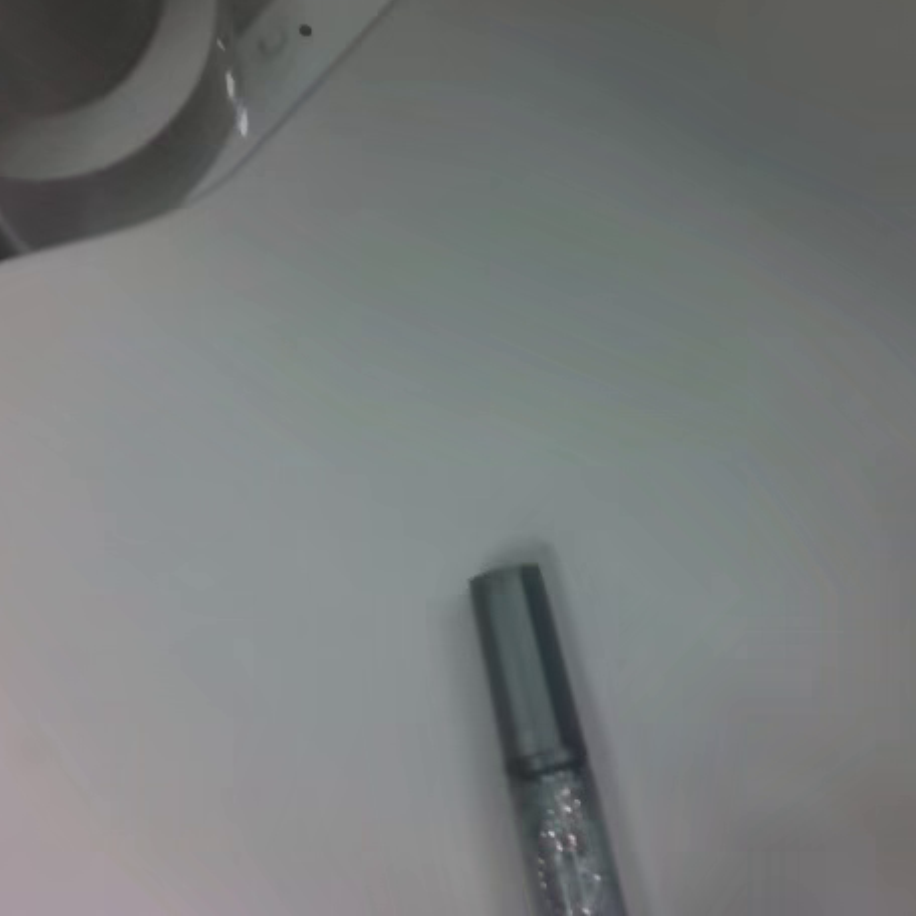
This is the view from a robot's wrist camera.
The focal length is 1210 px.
I'm curious how long the grey cap seen at (537, 716) is. (Unit: centimetres) Round it.
=> 3
